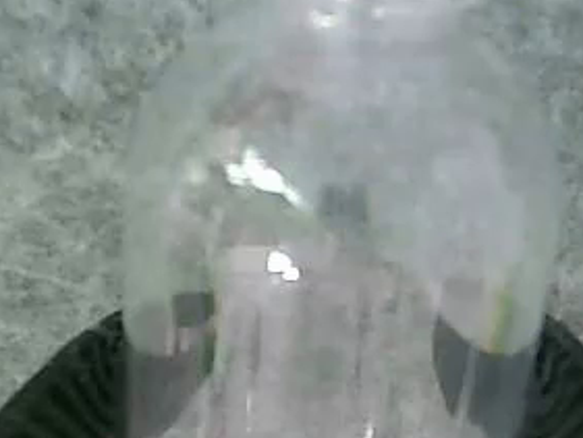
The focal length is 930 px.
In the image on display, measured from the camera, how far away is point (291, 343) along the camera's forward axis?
112 millimetres

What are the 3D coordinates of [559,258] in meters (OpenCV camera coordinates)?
(0.036, 0.005, 0.123)

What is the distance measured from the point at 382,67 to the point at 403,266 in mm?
24

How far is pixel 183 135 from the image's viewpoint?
0.360ft

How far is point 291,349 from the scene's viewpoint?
11.3 cm

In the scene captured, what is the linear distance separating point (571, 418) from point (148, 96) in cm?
6.2

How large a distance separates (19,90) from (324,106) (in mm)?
38

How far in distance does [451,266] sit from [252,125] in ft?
0.095

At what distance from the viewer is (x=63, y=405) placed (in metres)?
0.104

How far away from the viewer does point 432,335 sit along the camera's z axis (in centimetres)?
11.3

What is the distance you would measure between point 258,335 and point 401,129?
0.097 ft

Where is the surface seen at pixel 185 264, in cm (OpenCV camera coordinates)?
(-1.2, 0.5, 11.3)

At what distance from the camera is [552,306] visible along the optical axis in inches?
5.02

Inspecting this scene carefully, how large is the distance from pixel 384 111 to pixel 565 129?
0.026m

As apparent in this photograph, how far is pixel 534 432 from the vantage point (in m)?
0.103

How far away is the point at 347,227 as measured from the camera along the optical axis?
10.9 cm

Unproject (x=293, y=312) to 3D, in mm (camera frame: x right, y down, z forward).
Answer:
(0, 11, 112)

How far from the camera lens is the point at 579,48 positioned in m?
0.111
